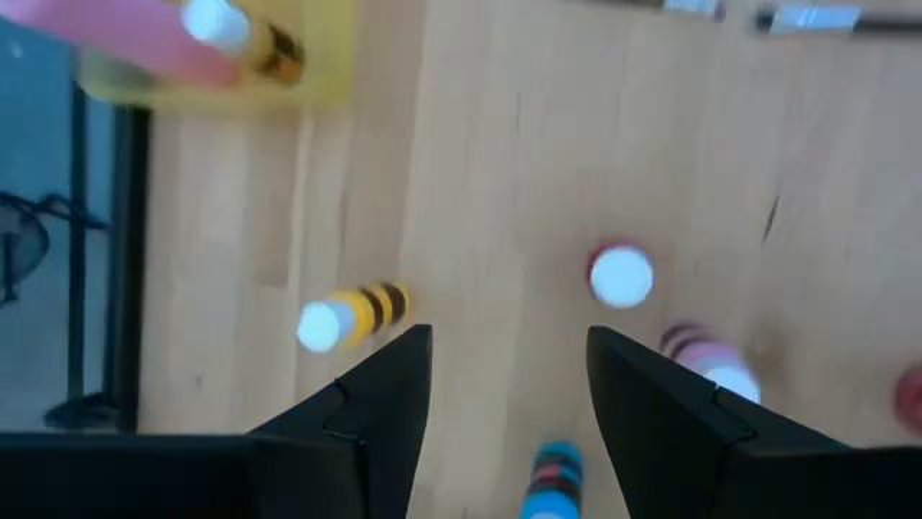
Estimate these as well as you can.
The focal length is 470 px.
Seen from the camera, does reaching the yellow paint bottle at pixel (343, 317) from its right put the hand between the white cap at pixel (623, 268) and the yellow paint bottle at pixel (343, 317)?
Answer:
yes
For the slowest grab of the yellow tray at pixel (117, 84), should the gripper parked at the right or left edge of the picture be used?
Answer:
right
Is it wrong to say that the yellow paint bottle at pixel (343, 317) sits right of the white cap at pixel (623, 268) from the camera's point of view?
Answer:
yes
